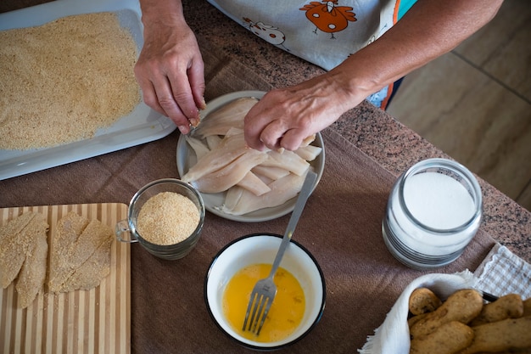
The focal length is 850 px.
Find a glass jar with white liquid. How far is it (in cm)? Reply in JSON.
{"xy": [432, 214], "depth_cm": 93.0}
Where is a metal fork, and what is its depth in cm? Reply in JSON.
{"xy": [267, 283], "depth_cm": 94.2}
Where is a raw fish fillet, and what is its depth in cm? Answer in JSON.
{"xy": [269, 198], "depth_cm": 101.0}
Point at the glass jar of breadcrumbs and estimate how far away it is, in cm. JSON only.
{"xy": [164, 218], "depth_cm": 96.3}
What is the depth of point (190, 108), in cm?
101.8
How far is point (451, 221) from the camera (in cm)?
92.4
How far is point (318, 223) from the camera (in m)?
1.01
